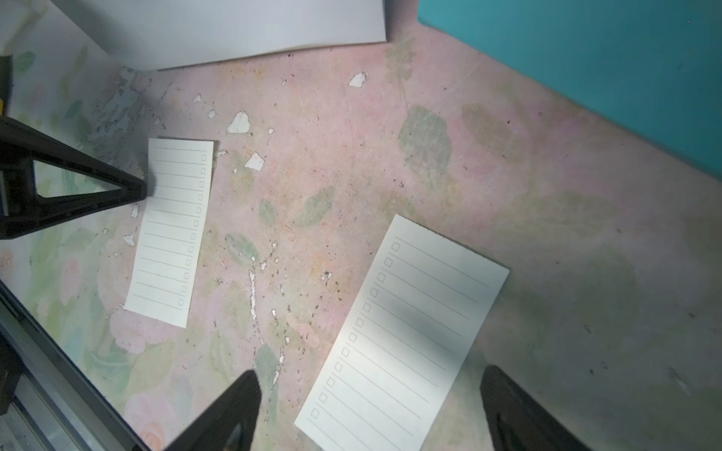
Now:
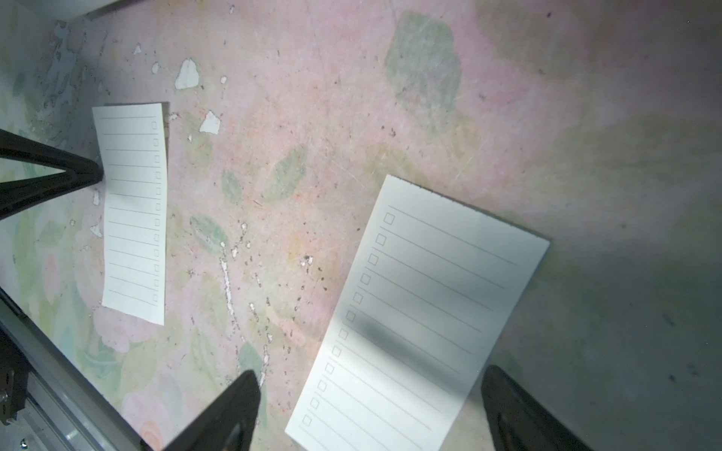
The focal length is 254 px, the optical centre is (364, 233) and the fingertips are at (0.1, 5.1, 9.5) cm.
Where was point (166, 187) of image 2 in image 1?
[206, 207]
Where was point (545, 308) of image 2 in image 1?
[506, 319]
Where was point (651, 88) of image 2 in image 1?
[570, 175]
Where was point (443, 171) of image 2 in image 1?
[437, 215]
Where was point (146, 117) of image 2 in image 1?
[197, 150]
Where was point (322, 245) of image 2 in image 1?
[340, 264]
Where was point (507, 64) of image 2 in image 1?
[481, 148]
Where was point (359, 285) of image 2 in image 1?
[369, 297]
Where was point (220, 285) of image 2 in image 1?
[246, 293]
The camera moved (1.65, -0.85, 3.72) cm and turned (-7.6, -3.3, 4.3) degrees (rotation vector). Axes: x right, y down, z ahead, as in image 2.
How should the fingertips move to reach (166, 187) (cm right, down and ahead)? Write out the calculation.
In image 1: (206, 207)
Lens distortion: small
With the camera's turn undone = (206, 207) rotated by (7.6, 3.3, -4.3) degrees = (220, 185)
Parallax in x = 220 − 166 = 54 px
Pixels from centre = 220 − 364 = -144 px
Depth = (focal length × move right − pixels from centre × move ahead) ÷ parallax = (254 × 1.65 − (-144) × 3.72) ÷ 54 = (419.1 − (-535.68)) ÷ 54 = 954.78 ÷ 54 = 17.7 cm
Right of the camera = (x − centre x) × depth ÷ focal length = (166 − 364) × 17.7 ÷ 254 = -13.8 cm
Down from the camera = (y − centre y) × depth ÷ focal length = (187 − 233) × 17.7 ÷ 254 = -3.2 cm
Offset = (right, down, depth) − fingertips = (-13.8, -3.2, 17.7) − (0.1, 5.1, 9.5) = (-13.9, -8.3, 8.2) cm
Would closing now pinch that exact spot? no
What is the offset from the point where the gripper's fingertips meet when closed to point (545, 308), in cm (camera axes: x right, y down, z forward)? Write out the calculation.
In image 1: (506, 319)
Lens distortion: small, but non-square pixels can throw off triangulation
Depth ≈ 9.8 cm
Right of the camera ≈ 7.0 cm
Down from the camera ≈ 2.7 cm
Offset = (right, down, depth) − fingertips = (7.0, 2.7, 9.8) − (0.1, 5.1, 9.5) = (6.9, -2.4, 0.3) cm
Would closing now pinch that exact spot? no
